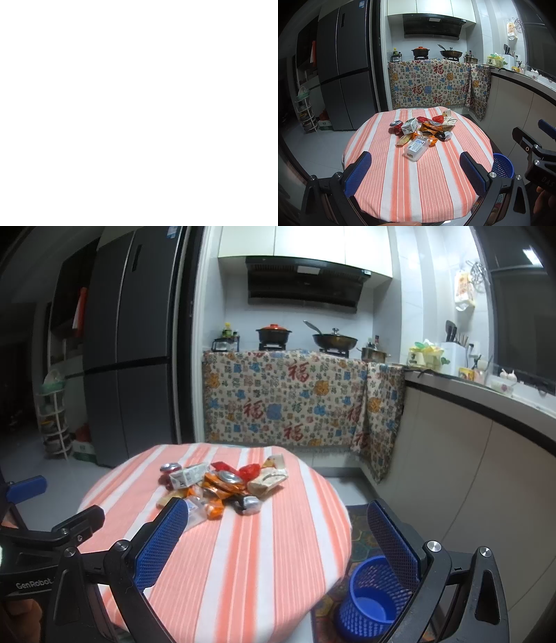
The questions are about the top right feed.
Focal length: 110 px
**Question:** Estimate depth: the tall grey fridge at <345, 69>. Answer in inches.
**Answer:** approximately 37.8 inches

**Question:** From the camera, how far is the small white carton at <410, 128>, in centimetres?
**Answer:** approximately 43.7 centimetres

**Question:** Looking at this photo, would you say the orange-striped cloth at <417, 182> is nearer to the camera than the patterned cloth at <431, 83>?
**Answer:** yes

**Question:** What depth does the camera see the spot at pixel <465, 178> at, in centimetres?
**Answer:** approximately 27.5 centimetres

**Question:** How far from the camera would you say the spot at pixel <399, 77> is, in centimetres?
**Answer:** approximately 110.1 centimetres

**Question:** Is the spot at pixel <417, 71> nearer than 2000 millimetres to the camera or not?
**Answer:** yes

